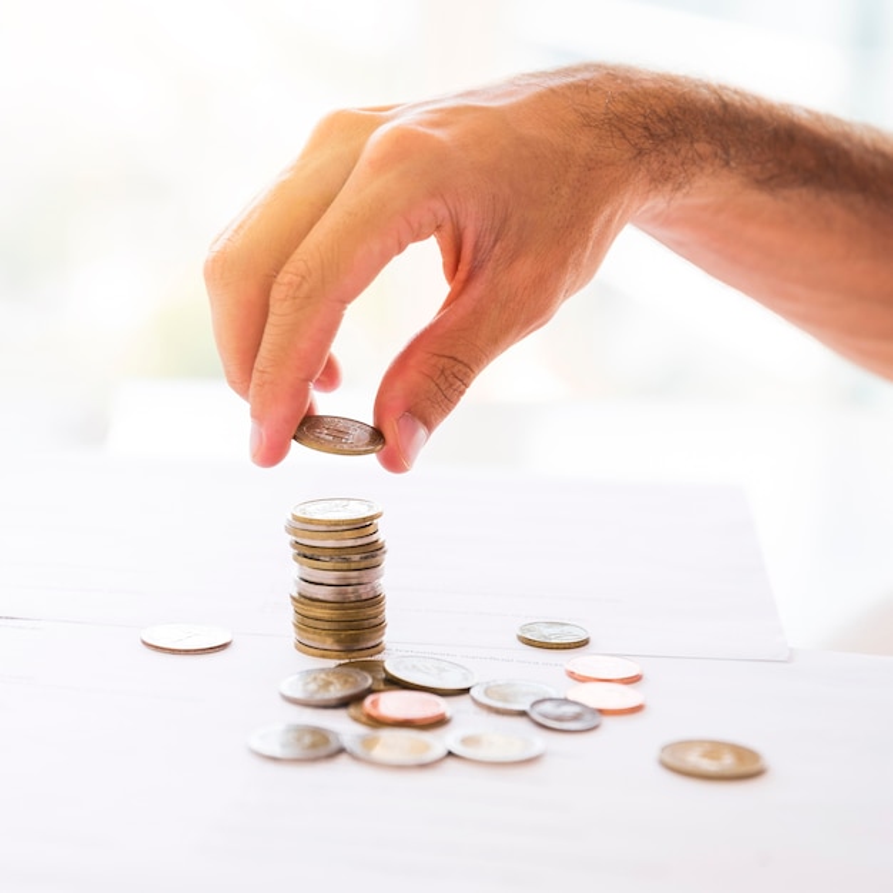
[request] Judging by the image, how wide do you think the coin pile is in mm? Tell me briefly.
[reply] 24 millimetres, roughly.
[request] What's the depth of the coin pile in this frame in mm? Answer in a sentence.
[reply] The depth is 504 millimetres.
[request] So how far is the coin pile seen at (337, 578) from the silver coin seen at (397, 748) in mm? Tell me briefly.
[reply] Roughly 75 millimetres.
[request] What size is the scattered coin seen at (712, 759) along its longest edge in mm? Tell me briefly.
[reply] Estimated 24 millimetres.
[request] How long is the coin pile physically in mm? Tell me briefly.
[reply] Estimated 43 millimetres.
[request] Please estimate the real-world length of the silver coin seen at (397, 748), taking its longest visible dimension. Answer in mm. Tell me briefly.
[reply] Probably 24 millimetres.
